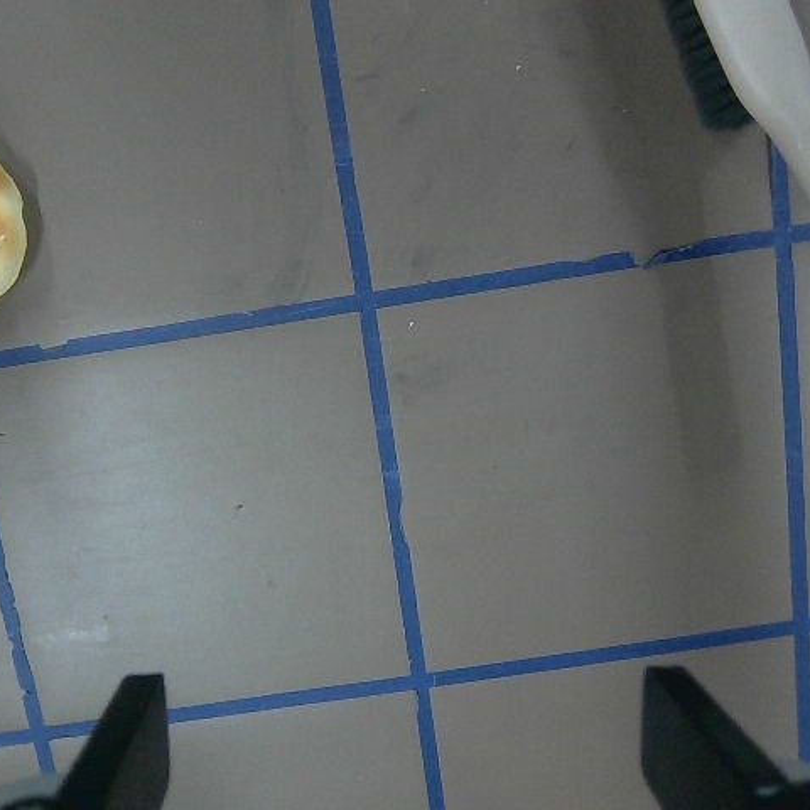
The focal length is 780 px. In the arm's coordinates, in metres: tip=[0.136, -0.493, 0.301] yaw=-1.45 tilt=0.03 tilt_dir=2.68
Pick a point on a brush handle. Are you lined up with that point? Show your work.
Brush handle: at (756, 41)
Going straight down, the gripper lands at: (373, 442)
Error right in the picture ≈ 0.186 m
Error up in the picture ≈ 0.204 m
Picture right, in the arm's axes = (cos(yaw), sin(yaw)) = (cos(-1.45), sin(-1.45)) = (0.121, -0.993)
Picture up, in the arm's axes = (-sin(yaw), cos(yaw)) = (0.993, 0.121)
Move = error right × picture right + error up × picture up = 0.186 × (0.121, -0.993) + 0.204 × (0.993, 0.121) = (0.225, -0.160) m
Goal = tip + move = (0.136, -0.493) + (0.225, -0.160) = (0.361, -0.653) m
Distance to move = √(0.225² + (-0.160)²) = 0.276 m
Lined up (within 0.02 m)? 0.276 ≥ 0.02, so no
